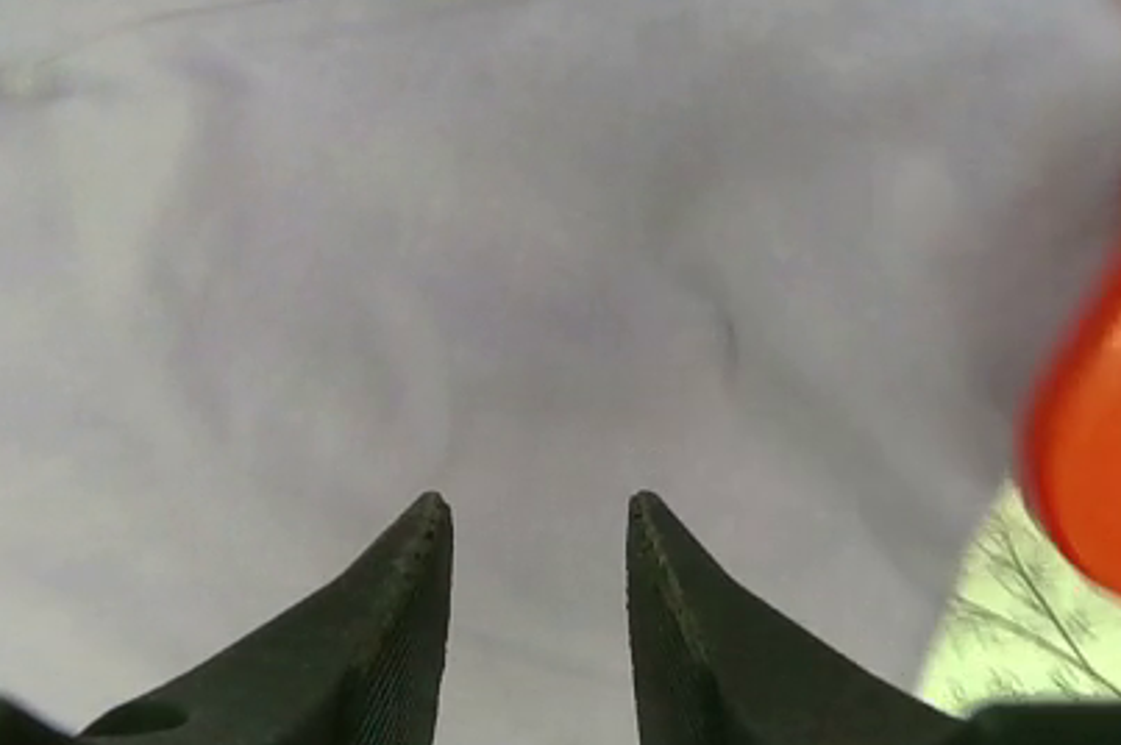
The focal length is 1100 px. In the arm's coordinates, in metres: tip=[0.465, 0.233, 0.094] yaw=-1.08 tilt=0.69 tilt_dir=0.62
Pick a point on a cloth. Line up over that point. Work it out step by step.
Cloth: pixel (226, 126)
Going straight down, the gripper lands at: (578, 404)
Offset right in the picture ≈ -0.071 m
Offset up in the picture ≈ 0.055 m
Picture right, in the arm's axes = (cos(yaw), sin(yaw)) = (cos(-1.08), sin(-1.08)) = (0.471, -0.882)
Picture up, in the arm's axes = (-sin(yaw), cos(yaw)) = (0.882, 0.471)
Move = offset right × picture right + offset up × picture up = -0.071 × (0.471, -0.882) + 0.055 × (0.882, 0.471) = (0.015, 0.089) m
New position = tip + move = (0.465, 0.233) + (0.015, 0.089) = (0.480, 0.322) m
Distance to move = √(0.015² + 0.089²) = 0.090 m
Lined up already (within 0.02 m)? 0.090 ≥ 0.02, so no
